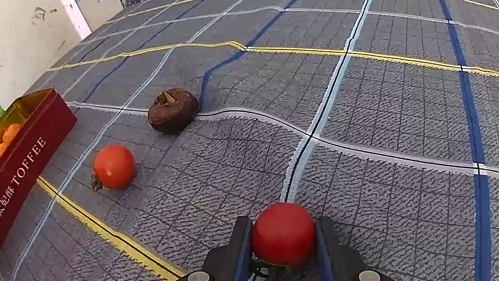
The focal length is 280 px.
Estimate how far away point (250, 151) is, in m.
0.165
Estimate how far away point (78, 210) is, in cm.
17.2
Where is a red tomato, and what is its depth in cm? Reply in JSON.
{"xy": [282, 233], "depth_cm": 10.6}
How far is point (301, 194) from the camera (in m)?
0.140
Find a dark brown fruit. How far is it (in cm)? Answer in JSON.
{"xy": [174, 108], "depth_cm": 19.2}
